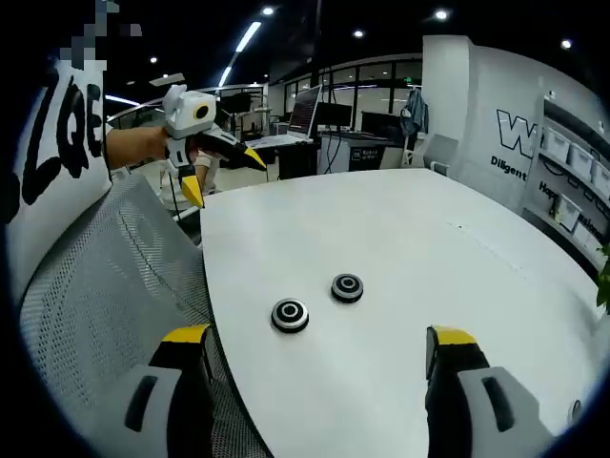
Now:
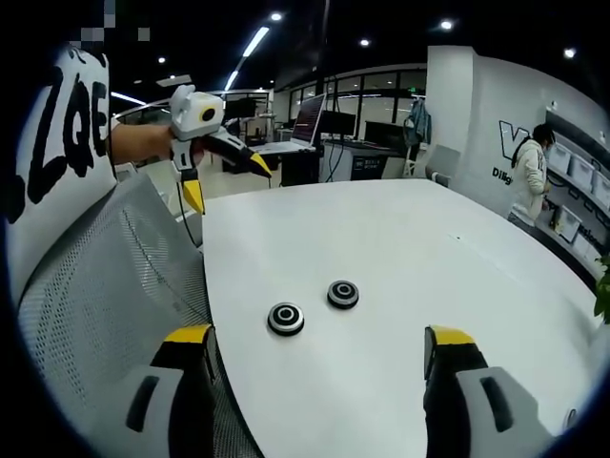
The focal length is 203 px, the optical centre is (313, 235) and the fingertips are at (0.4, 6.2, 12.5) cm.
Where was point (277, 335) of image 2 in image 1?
[281, 332]
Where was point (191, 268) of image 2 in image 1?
[190, 267]
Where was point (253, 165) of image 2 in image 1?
[248, 160]
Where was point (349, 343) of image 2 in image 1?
[354, 337]
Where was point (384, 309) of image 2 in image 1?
[388, 302]
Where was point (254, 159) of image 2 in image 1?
[249, 154]
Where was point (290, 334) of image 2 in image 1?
[294, 331]
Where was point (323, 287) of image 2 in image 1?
[327, 281]
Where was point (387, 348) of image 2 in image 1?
[392, 342]
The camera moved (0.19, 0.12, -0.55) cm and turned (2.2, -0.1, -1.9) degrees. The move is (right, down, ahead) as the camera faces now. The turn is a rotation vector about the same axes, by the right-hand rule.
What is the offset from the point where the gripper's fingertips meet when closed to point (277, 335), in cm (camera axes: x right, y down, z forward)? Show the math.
Match in image 1: (281, 332)
Lens distortion: small
Without the rotation = (281, 332) rotated by (-2.2, 0.1, 1.9) degrees = (277, 341)
Disparity in y = 341 - 335 = 6 px, too small to triangulate
Depth ≈ 21.9 cm
Right of the camera ≈ -4.3 cm
Down from the camera ≈ 12.0 cm
From the fingertips = (right, down, depth) - fingertips = (-4.3, 12.0, 21.9) - (0.4, 6.2, 12.5) = (-4.7, 5.8, 9.4) cm
Would the fingertips close on that exact spot? no
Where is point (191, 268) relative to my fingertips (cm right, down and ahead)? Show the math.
Match in image 1: (190, 267)
Lens distortion: too large to triangulate
Depth ≈ 29.0 cm
Right of the camera ≈ -20.4 cm
Down from the camera ≈ 5.6 cm
From the fingertips = (right, down, depth) - fingertips = (-20.4, 5.6, 29.0) - (0.4, 6.2, 12.5) = (-20.8, -0.6, 16.5) cm
Would the fingertips close on that exact spot? no
